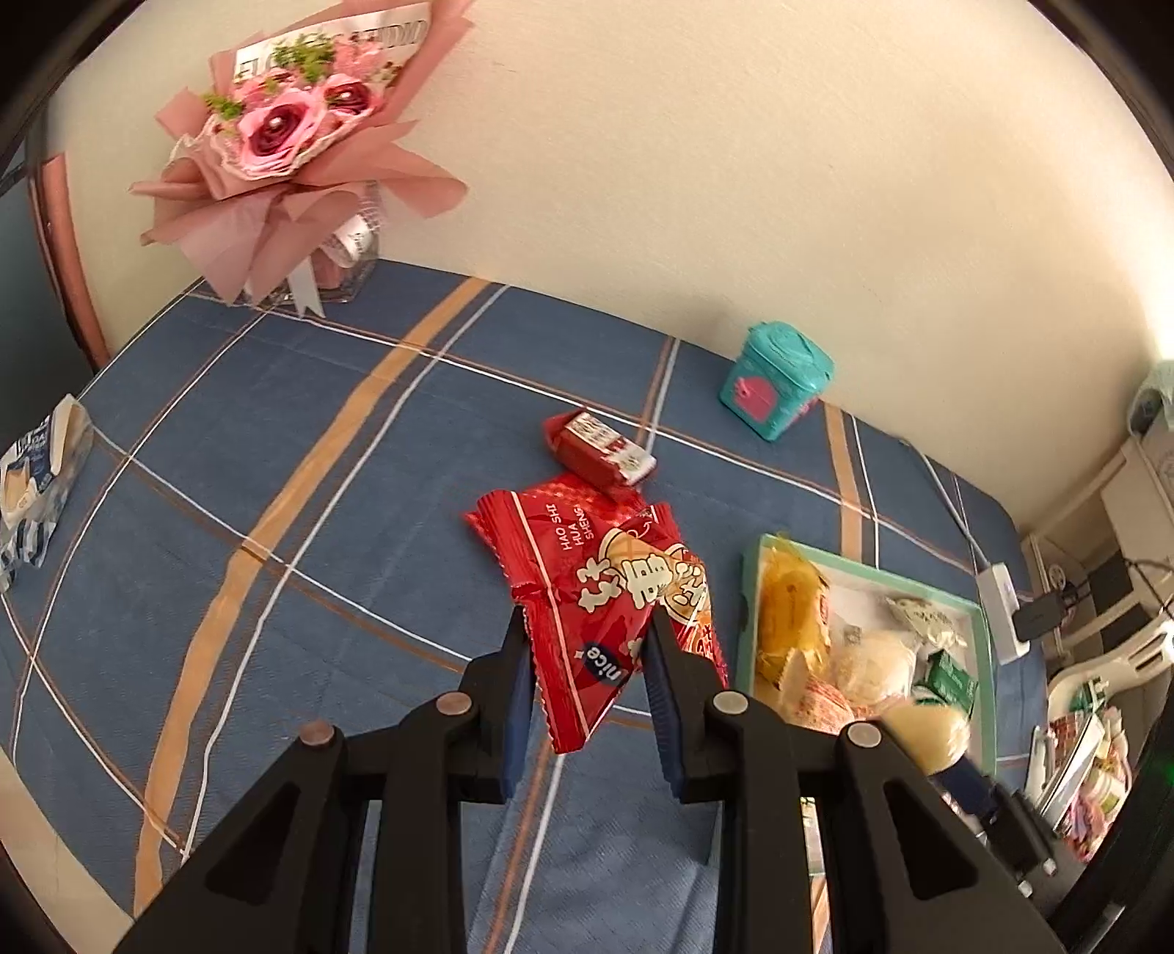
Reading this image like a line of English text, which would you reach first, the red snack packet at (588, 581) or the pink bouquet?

The pink bouquet.

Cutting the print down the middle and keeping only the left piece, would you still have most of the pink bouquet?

Yes.

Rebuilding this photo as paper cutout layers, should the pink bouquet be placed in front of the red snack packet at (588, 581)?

No.

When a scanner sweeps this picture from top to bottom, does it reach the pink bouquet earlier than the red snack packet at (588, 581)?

Yes.

